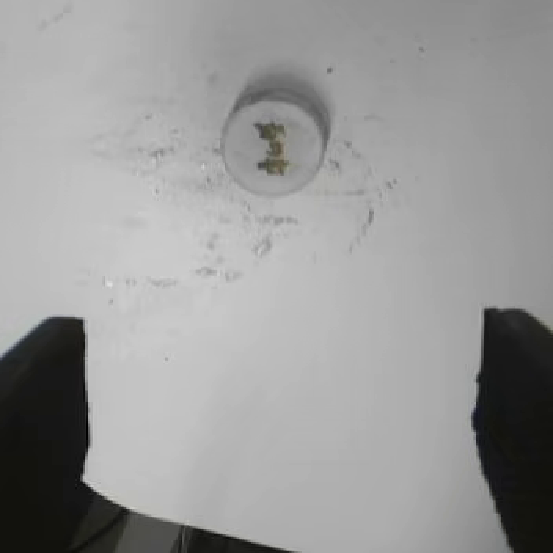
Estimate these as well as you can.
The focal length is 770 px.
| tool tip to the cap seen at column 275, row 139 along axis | 9.6 centimetres |
